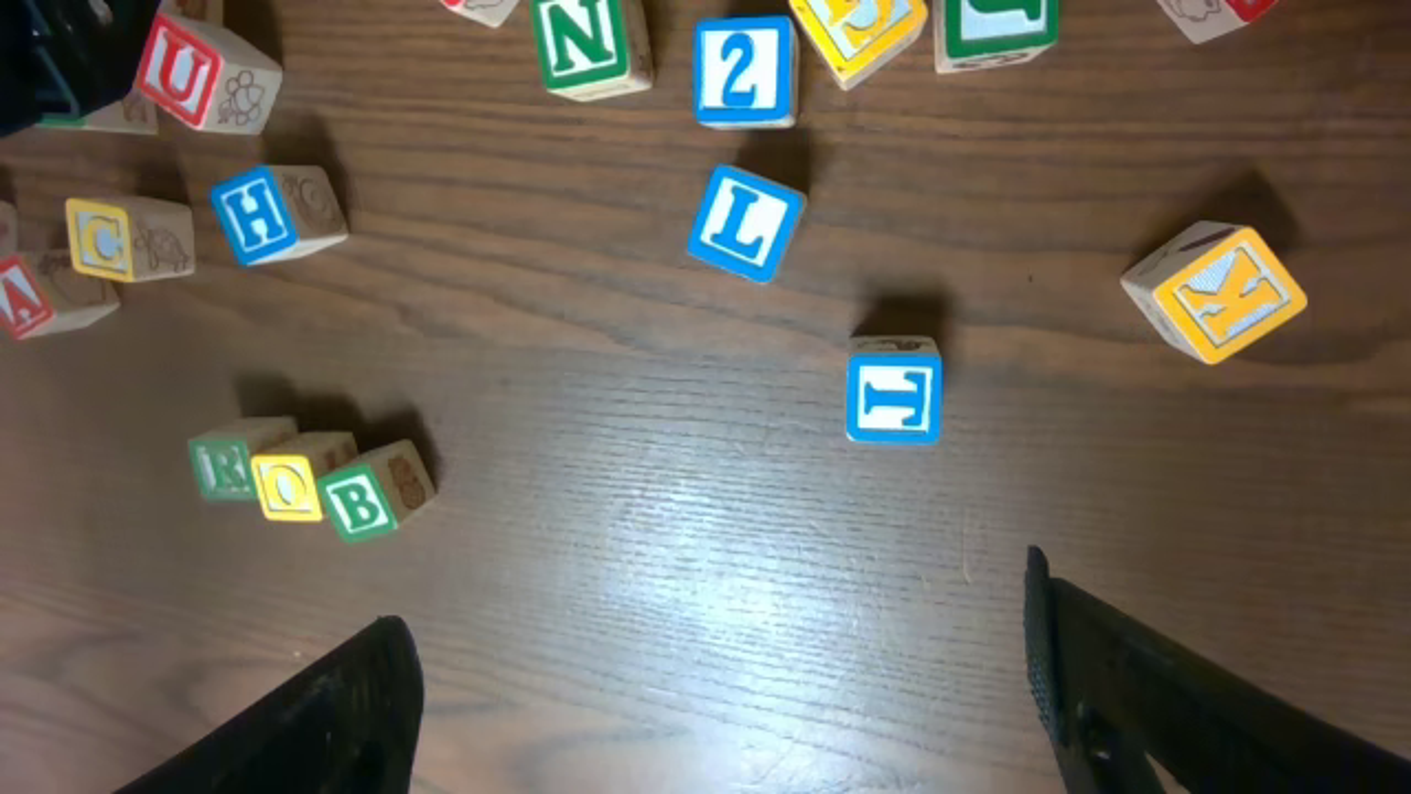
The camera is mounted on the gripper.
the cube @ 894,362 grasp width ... 2.9 centimetres
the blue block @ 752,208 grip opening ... 3.1 centimetres
